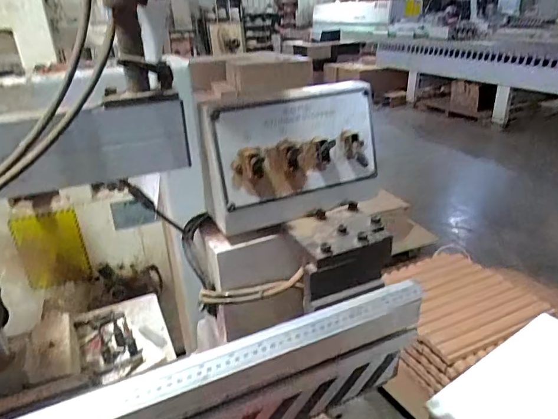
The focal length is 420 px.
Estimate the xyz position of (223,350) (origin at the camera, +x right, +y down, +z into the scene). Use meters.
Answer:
(-0.058, 0.146, 0.436)

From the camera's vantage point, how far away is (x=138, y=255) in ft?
5.275

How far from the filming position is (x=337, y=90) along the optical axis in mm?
533

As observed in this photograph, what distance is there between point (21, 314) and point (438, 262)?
1.634m

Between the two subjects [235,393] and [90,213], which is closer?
[235,393]

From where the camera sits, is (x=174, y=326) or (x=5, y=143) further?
(x=174, y=326)

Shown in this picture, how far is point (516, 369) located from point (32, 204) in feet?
4.729

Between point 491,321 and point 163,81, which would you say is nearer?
point 163,81

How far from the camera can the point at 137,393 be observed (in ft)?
1.308

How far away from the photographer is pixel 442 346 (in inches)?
56.27

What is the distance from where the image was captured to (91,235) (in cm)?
151.9

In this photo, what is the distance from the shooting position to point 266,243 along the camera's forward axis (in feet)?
1.780

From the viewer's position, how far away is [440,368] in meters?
1.452

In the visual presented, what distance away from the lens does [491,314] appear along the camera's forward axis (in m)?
1.563

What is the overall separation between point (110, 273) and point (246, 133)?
1.274 metres

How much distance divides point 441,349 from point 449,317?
0.173 metres

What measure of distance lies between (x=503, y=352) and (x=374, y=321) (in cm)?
47.5

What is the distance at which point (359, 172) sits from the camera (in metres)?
0.561

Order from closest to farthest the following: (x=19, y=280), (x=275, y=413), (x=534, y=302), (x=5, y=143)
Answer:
1. (x=5, y=143)
2. (x=275, y=413)
3. (x=19, y=280)
4. (x=534, y=302)

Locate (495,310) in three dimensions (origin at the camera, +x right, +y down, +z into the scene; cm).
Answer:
(81.4, 38.0, 158.2)

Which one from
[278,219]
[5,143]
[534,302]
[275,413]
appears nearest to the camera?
[5,143]

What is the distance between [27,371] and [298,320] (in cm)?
44.3

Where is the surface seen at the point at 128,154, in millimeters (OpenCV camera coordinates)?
(-169, -61, 472)
